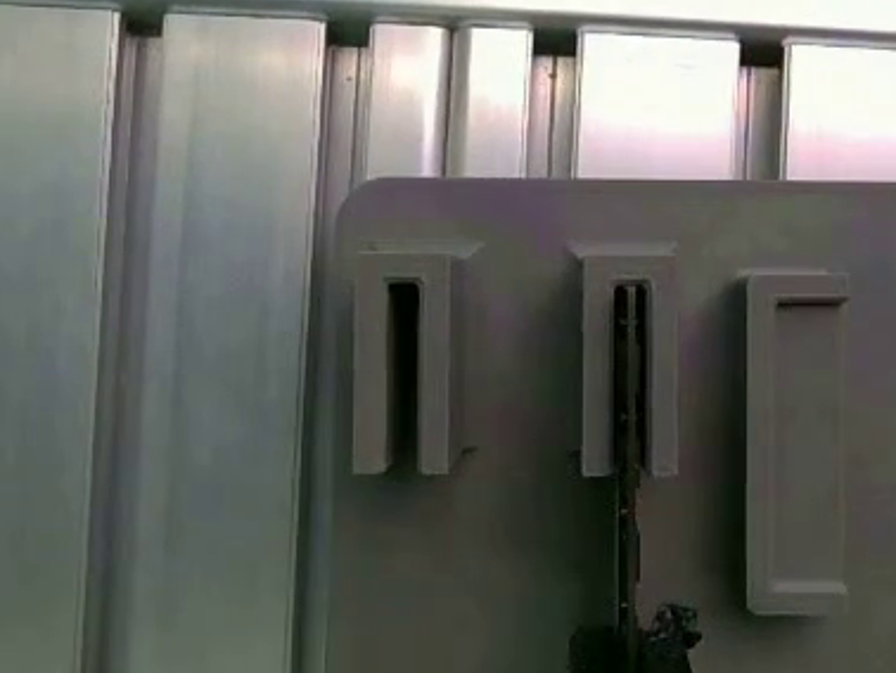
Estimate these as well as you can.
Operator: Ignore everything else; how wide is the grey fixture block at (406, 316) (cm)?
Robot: The grey fixture block at (406, 316): about 1.7 centimetres.
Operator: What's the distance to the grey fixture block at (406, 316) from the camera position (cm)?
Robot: The depth is 15.6 centimetres.
